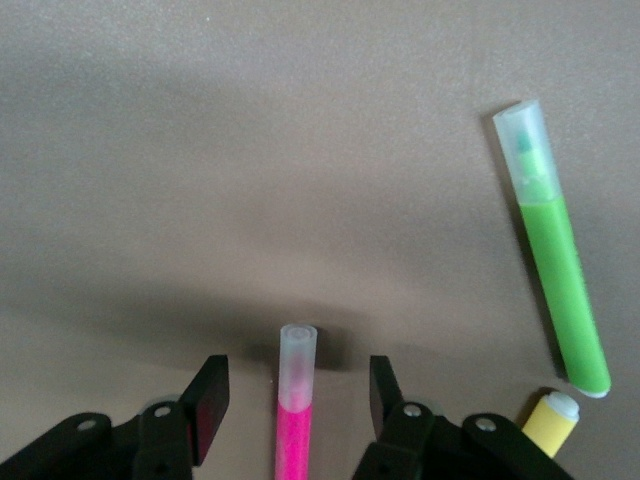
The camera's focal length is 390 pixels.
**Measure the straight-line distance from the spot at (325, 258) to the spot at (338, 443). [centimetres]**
9.8 cm

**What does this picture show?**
A black two-fingered gripper is over a plain greyish surface with a pink marker between its fingers, a green marker to the right and a partly hidden yellow item near the bottom right.

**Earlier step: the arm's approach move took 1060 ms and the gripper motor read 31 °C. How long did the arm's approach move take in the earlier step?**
The approach move took 1060 ms.

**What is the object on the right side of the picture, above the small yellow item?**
A green marker with a translucent cap

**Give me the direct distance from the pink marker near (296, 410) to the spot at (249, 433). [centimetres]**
3.4 cm

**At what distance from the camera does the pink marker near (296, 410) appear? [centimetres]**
17.3 cm

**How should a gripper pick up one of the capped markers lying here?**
Grip it gently across the middle of its barrel rather than by the cap, so the cap doesn't come off.

